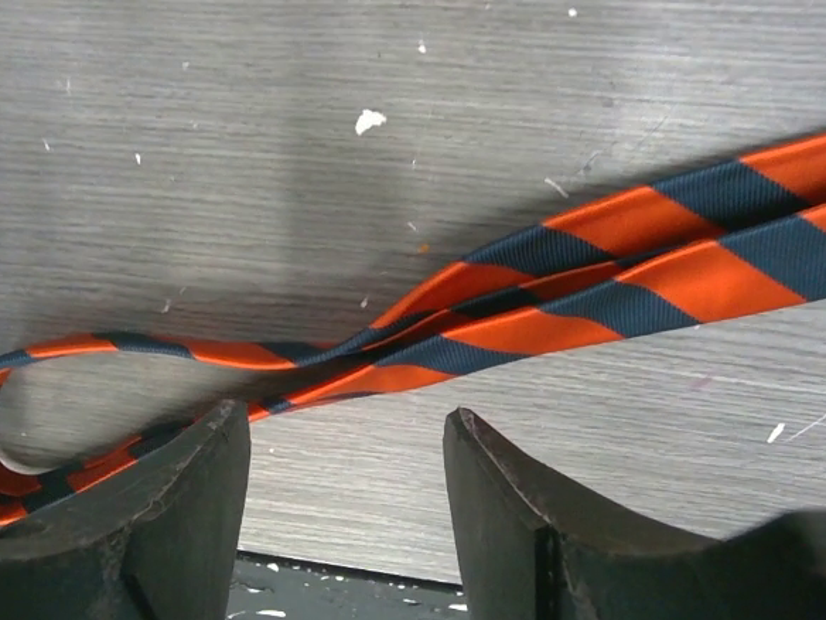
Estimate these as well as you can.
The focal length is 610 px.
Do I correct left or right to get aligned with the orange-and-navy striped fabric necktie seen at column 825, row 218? right
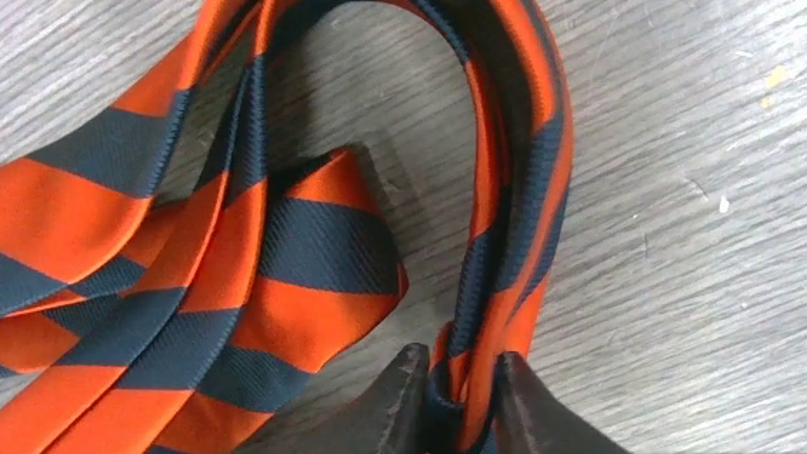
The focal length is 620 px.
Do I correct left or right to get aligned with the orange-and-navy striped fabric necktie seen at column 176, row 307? left
